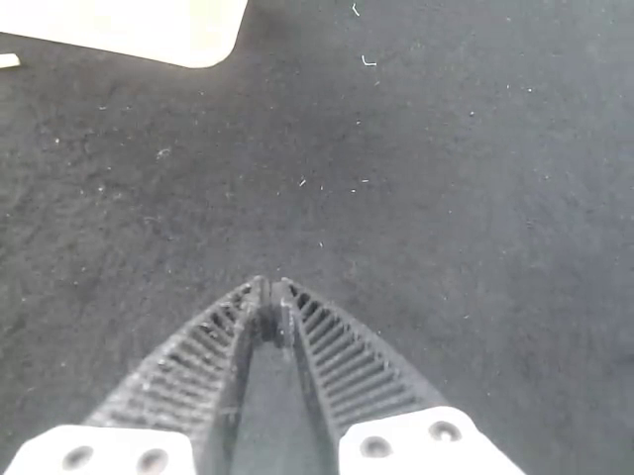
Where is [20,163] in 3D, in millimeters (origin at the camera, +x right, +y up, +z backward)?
(-118, 27, -183)

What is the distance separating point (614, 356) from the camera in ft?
0.55

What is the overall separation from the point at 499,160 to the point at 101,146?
171 millimetres

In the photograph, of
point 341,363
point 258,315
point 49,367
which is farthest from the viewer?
point 49,367

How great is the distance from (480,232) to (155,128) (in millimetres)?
144

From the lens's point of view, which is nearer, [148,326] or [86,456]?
[86,456]

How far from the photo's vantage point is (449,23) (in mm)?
229

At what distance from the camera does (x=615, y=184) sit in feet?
0.65

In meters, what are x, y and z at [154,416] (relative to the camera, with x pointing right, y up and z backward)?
(-0.030, -0.035, -0.085)

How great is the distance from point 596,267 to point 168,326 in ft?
0.55

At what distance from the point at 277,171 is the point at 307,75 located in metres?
0.05

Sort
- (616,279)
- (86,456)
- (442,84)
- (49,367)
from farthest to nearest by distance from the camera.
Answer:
(442,84)
(616,279)
(49,367)
(86,456)

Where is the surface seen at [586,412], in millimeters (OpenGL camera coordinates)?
(98, -65, -160)

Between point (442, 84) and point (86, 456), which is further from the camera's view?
point (442, 84)

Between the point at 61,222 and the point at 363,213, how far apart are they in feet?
0.39

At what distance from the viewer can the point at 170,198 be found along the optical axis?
0.18 meters

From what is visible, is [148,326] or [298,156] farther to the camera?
[298,156]

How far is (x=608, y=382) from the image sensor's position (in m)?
0.17

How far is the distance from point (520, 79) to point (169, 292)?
0.19 m

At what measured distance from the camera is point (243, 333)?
0.366 ft

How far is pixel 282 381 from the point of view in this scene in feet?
0.52

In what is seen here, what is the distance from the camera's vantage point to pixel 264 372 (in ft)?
0.52

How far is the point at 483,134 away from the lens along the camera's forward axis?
0.669 ft
